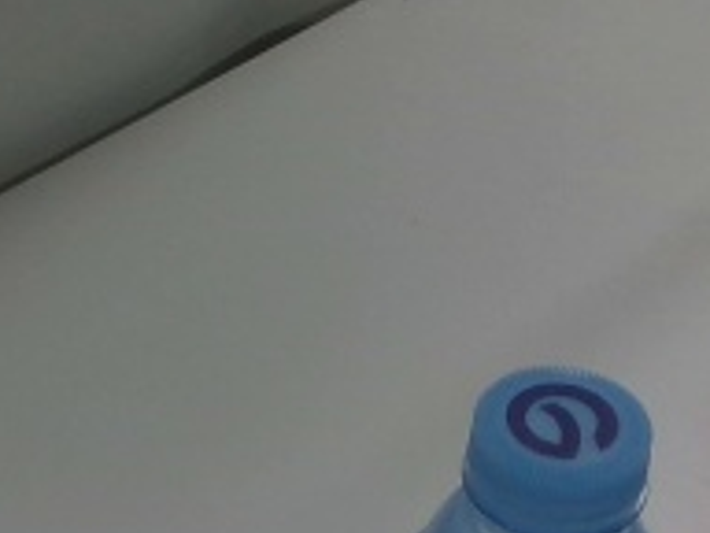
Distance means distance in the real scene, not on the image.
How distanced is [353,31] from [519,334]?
7.25 inches

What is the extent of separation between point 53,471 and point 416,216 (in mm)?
170

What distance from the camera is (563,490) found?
300mm

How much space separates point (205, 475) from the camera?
0.515 m

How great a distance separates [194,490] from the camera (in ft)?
1.676

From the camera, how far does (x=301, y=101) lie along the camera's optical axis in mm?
661

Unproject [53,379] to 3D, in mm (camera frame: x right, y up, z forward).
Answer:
(-99, -37, 545)

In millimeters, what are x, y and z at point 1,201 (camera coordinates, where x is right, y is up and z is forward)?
(-130, 24, 609)

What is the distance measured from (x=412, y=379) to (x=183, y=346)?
0.077 meters

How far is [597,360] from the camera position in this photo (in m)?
0.556

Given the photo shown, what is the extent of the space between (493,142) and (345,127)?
56 mm

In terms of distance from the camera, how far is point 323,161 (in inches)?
24.93

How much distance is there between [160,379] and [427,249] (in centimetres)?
11.0

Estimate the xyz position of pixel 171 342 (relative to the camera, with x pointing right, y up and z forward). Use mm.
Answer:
(-61, -25, 559)

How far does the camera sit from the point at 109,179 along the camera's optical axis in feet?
2.040

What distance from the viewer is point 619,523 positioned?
1.006 ft

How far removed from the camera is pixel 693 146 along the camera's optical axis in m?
0.642
